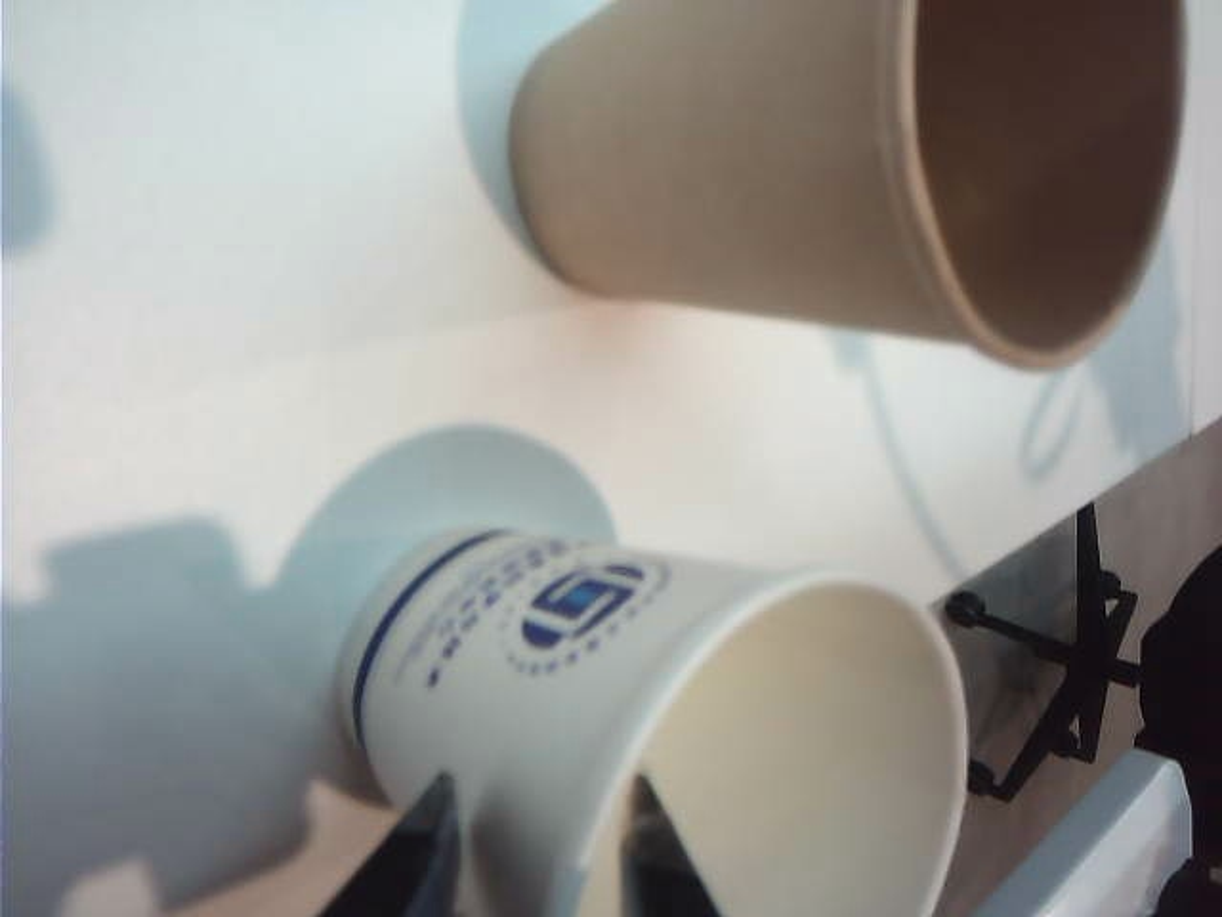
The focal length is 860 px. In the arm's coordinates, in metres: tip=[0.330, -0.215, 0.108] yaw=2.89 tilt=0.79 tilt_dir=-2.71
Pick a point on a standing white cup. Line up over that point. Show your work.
Standing white cup: pixel (650, 709)
Spot straight below the gripper: (542, 808)
Offset right in the picture ≈ 0.008 m
Offset up in the picture ≈ 0.011 m
Picture right, in the arm's axes = (cos(yaw), sin(yaw)) = (cos(2.89), sin(2.89)) = (-0.969, 0.249)
Picture up, in the arm's axes = (-sin(yaw), cos(yaw)) = (-0.249, -0.969)
Move = offset right × picture right + offset up × picture up = 0.008 × (-0.969, 0.249) + 0.011 × (-0.249, -0.969) = (-0.010, -0.009) m
Target = tip + move = (0.330, -0.215) + (-0.010, -0.009) = (0.320, -0.224) m
Distance to move = √((-0.010)² + (-0.009)²) = 0.013 m
Lined up to begin with (within 0.02 m)? 0.013 < 0.02, so yes
